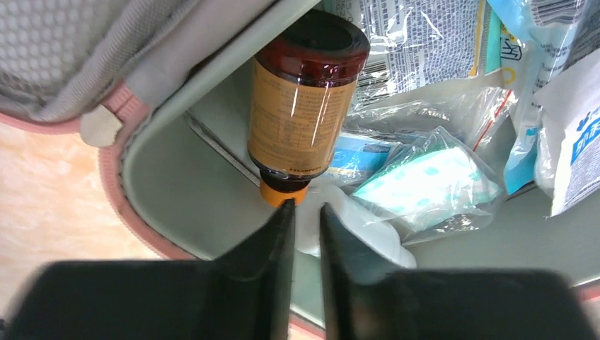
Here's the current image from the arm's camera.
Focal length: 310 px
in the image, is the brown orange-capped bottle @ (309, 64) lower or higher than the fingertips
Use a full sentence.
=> The brown orange-capped bottle @ (309, 64) is higher in the image.
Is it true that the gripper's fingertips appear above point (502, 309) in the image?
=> Yes.
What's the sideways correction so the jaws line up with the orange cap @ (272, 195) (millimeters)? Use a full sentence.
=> Measured sideways from the fingers, the position of the orange cap @ (272, 195) is 18 millimeters left.
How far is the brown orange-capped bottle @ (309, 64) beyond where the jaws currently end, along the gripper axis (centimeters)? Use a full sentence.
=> The brown orange-capped bottle @ (309, 64) lies ahead of the gripper tips, along the gripper axis, by 1.4 centimeters.
